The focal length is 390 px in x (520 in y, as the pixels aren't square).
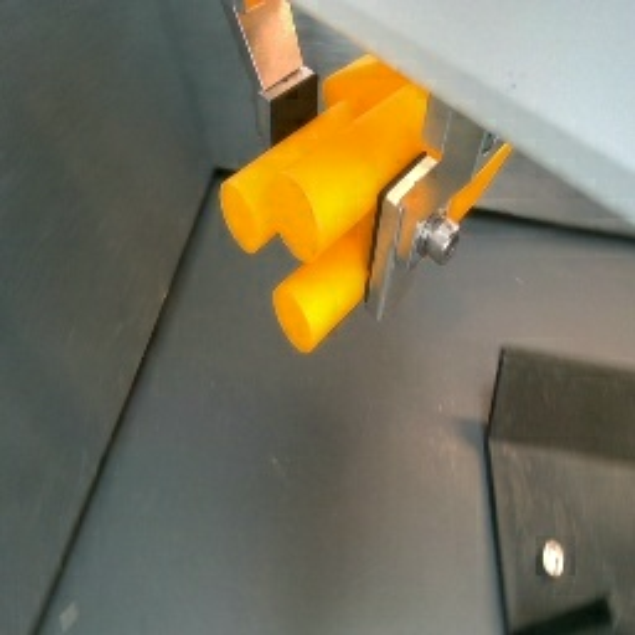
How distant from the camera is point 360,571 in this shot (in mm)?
188

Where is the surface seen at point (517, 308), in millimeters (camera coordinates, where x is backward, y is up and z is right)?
(-269, 6, 144)

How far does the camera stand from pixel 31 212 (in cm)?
19.8

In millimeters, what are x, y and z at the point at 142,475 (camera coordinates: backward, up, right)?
(-206, -62, -89)

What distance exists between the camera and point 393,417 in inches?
8.95

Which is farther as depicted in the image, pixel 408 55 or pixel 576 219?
pixel 576 219

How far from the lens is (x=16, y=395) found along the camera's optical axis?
177 mm

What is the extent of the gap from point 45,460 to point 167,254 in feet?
0.388

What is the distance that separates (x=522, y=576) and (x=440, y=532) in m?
0.039

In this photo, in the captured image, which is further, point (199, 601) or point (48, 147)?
point (48, 147)

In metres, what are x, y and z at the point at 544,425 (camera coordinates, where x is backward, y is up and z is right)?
(-0.211, -0.043, 0.128)

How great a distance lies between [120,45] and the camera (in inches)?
10.40

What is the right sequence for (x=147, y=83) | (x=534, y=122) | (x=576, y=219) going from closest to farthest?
(x=534, y=122), (x=147, y=83), (x=576, y=219)

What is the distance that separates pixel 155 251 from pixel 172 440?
0.095 meters

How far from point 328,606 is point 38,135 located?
23.7 centimetres

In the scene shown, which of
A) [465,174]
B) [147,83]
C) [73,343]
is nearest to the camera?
[465,174]

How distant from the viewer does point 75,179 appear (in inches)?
8.66

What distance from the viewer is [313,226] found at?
0.333 feet

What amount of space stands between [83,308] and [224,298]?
85 mm

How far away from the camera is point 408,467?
21.3 centimetres

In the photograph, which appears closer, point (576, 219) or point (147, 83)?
point (147, 83)

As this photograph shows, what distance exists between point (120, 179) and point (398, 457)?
211 mm

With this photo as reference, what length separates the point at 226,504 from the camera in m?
0.201
